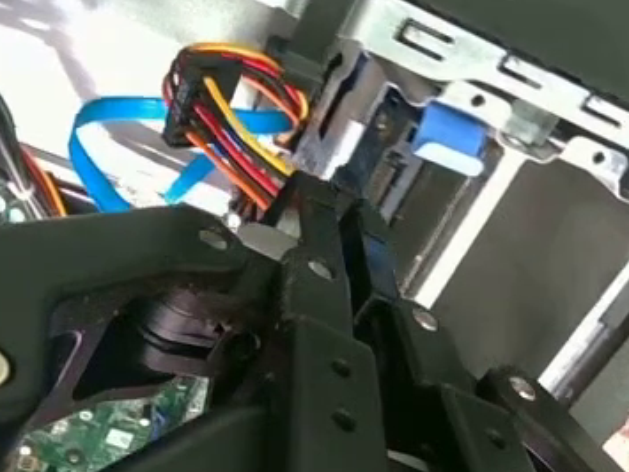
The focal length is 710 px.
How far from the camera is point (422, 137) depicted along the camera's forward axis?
6.73 inches

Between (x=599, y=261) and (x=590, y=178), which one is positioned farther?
(x=590, y=178)

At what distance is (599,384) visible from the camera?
0.192 metres

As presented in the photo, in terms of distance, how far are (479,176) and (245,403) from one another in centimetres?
11.5

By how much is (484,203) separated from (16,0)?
0.728ft

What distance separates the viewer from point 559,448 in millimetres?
107

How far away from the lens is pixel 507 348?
248 millimetres

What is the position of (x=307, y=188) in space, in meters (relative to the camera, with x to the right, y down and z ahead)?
(-0.002, -0.010, 0.152)

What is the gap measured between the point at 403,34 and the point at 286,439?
10.0 centimetres

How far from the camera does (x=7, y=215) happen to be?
317 mm

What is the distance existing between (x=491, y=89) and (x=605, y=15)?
0.029 meters

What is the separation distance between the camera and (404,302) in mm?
134

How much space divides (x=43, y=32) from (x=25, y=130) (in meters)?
0.046

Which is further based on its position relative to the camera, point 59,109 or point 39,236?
point 59,109

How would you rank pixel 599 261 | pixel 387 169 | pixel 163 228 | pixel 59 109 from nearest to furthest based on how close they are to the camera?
pixel 163 228, pixel 387 169, pixel 599 261, pixel 59 109

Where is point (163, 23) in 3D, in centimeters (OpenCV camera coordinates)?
(-6.5, -9.2, 30.6)

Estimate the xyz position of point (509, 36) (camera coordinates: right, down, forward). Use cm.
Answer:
(4.0, -4.1, 14.7)

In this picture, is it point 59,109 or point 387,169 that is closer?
point 387,169

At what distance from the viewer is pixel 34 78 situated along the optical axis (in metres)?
0.311

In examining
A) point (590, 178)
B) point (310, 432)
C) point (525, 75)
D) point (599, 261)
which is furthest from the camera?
point (590, 178)

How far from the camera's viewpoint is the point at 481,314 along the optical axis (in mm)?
280

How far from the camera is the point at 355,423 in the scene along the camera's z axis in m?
0.082

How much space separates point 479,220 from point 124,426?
0.272 metres
